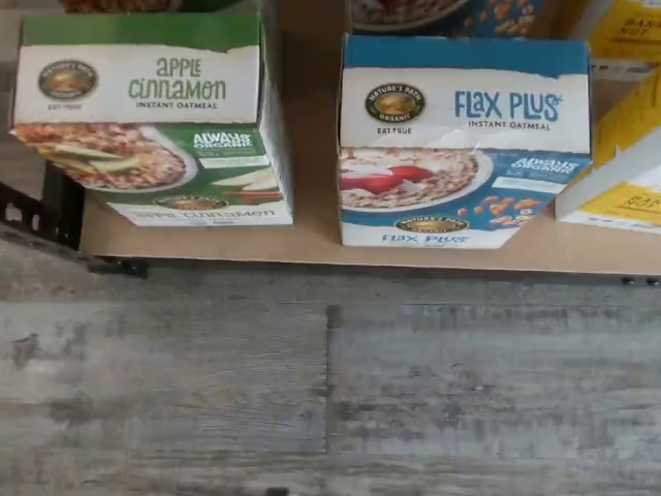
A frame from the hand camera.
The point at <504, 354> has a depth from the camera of 22.4 inches.
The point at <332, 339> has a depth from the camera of 22.6 inches.
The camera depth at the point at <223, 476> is 22.0 inches.
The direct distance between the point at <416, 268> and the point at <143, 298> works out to 10.2 inches.
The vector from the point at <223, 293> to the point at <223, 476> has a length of 6.4 inches.
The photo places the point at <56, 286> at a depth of 23.2 inches.
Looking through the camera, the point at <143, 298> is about 23.1 inches away.
